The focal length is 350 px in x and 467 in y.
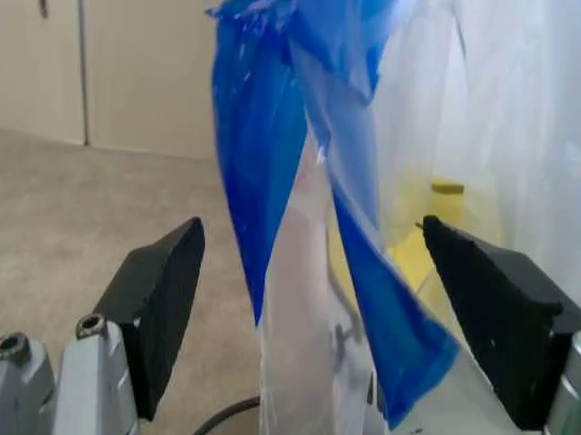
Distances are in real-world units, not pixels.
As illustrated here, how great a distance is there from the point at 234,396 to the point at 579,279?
61.3cm

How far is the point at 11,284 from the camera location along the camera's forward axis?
91.5 cm

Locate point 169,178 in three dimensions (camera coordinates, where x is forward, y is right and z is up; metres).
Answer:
(1.844, -0.650, 0.154)

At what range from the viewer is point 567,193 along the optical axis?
1.215 feet

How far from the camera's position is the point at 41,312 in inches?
33.52

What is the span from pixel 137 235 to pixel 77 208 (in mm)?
320

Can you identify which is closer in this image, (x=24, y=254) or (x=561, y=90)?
(x=561, y=90)

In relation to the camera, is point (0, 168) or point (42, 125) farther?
point (42, 125)

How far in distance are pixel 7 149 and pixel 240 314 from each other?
5.508ft

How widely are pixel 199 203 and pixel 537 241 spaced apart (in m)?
1.405

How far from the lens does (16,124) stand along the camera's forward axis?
6.689 feet

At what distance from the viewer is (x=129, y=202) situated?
1.505 m

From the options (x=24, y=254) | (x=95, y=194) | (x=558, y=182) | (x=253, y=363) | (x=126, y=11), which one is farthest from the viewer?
(x=126, y=11)

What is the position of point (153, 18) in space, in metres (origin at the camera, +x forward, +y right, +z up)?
(1.984, -0.782, 0.849)

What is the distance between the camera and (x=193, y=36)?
2057 mm

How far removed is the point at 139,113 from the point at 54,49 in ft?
1.687

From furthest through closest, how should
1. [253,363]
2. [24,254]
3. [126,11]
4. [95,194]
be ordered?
[126,11], [95,194], [24,254], [253,363]

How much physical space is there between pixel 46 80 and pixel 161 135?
0.671m

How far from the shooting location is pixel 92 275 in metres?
1.016

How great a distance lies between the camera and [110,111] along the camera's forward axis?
207.0cm

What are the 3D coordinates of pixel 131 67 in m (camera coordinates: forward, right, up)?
(2.025, -0.935, 0.658)

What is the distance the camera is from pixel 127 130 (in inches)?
83.44

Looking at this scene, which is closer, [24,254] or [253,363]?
[253,363]
